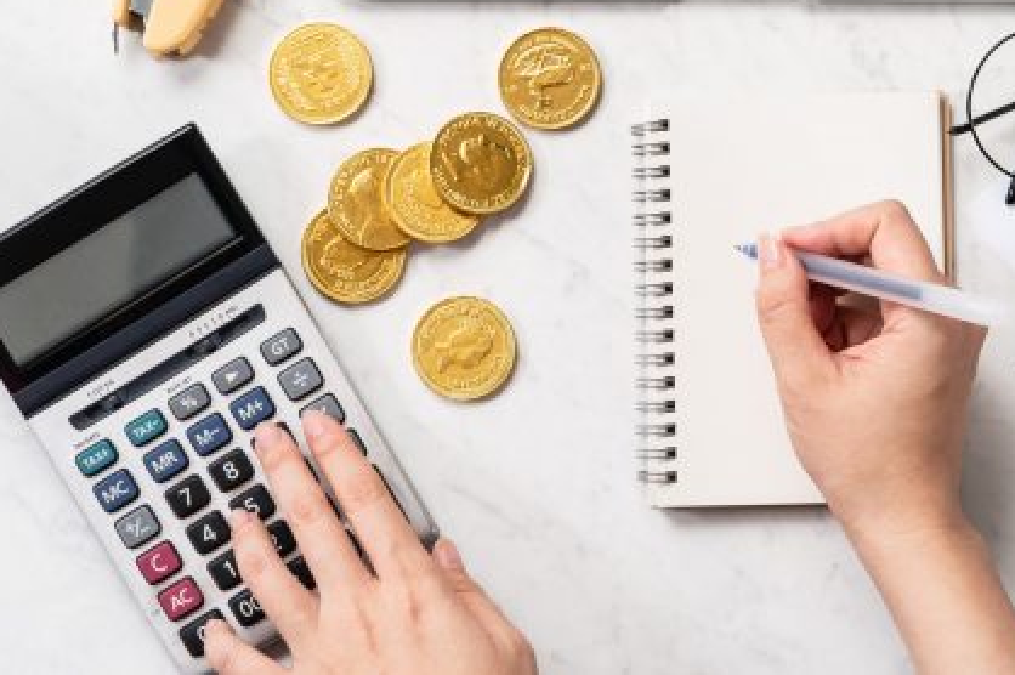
Pixel (576, 205) is at a depth of 88.5cm.
The estimated depth of the white pen from the camera is 80.1cm.
The z-distance from the camera to the spiral notebook is 87.1cm.
